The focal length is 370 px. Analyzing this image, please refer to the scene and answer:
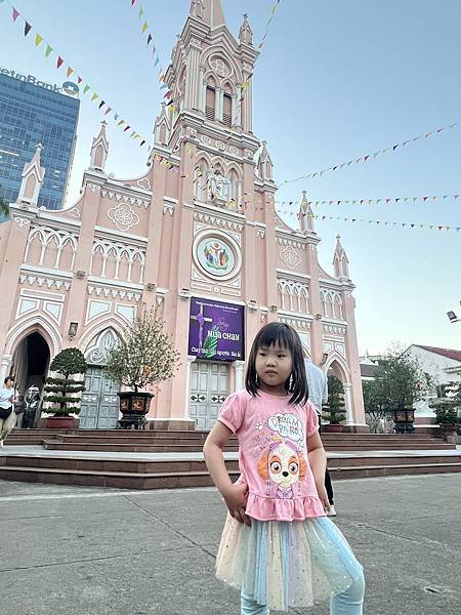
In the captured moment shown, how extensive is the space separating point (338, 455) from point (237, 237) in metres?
12.5

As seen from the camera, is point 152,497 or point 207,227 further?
point 207,227

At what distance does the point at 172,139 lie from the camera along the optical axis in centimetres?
2014

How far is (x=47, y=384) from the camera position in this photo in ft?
39.3

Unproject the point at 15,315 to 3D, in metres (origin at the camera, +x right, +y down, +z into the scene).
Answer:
(-7.56, 0.27, 13.02)

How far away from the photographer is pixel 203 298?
16.3 meters

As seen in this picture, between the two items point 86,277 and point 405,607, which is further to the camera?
point 86,277

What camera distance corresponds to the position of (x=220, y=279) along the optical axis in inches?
671

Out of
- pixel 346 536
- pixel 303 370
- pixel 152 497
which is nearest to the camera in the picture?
pixel 303 370

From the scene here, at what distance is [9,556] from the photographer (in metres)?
2.25

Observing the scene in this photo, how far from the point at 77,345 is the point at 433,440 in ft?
44.1

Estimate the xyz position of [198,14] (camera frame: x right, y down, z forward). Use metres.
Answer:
(-1.88, -17.06, 21.56)

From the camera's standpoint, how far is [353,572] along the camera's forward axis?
3.95 ft

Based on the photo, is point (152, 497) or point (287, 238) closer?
point (152, 497)

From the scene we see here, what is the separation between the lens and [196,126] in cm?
1905

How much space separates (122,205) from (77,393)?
8.20 metres

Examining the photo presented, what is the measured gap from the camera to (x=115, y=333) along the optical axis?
48.0 ft

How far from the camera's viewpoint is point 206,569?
2.07 meters

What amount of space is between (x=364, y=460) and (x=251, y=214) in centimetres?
1407

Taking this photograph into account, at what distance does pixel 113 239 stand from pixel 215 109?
10458 mm

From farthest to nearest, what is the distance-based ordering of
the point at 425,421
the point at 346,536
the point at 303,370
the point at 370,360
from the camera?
the point at 370,360
the point at 425,421
the point at 346,536
the point at 303,370

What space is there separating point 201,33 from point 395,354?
22.3 m

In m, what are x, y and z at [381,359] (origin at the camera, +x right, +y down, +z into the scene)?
(10.21, 3.50, 24.97)
